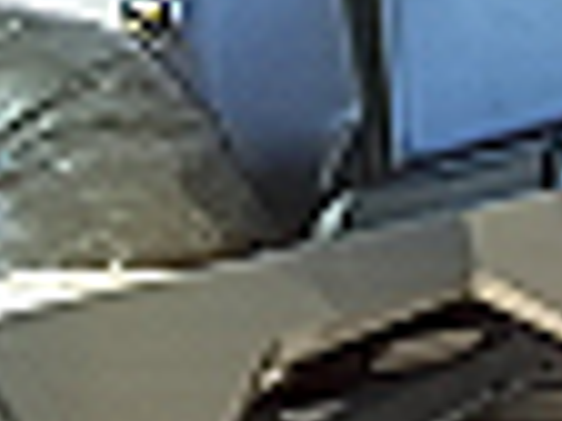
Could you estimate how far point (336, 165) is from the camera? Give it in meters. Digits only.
0.575
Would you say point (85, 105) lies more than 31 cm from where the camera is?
Yes
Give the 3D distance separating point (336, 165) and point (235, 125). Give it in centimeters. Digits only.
10.7
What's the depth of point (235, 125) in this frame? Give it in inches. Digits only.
25.7
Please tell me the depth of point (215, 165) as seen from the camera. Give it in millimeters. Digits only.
468
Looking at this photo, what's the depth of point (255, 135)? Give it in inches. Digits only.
24.9
